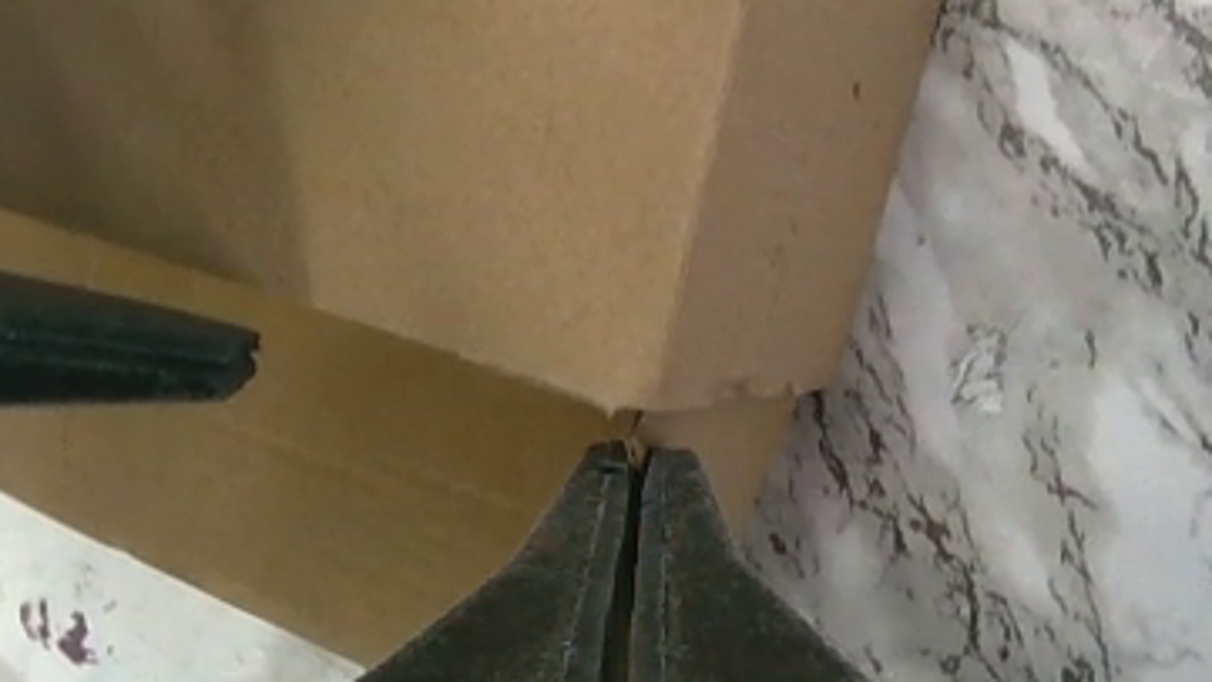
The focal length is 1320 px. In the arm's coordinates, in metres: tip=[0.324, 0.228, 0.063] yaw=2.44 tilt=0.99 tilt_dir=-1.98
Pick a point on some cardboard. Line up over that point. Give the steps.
Cardboard: pixel (538, 95)
Spot straight below the gripper: (785, 455)
Gap right in the image ≈ -0.006 m
Gap up in the image ≈ 0.042 m
Image right, in the arm's axes = (cos(yaw), sin(yaw)) = (cos(2.44), sin(2.44)) = (-0.764, 0.645)
Image up, in the arm's axes = (-sin(yaw), cos(yaw)) = (-0.645, -0.764)
Move = gap right × image right + gap up × image up = -0.006 × (-0.764, 0.645) + 0.042 × (-0.645, -0.764) = (-0.023, -0.036) m
New position = tip + move = (0.324, 0.228) + (-0.023, -0.036) = (0.301, 0.192) m
Distance to move = √((-0.023)² + (-0.036)²) = 0.043 m
Lined up already (within 0.02 m)? 0.043 ≥ 0.02, so no
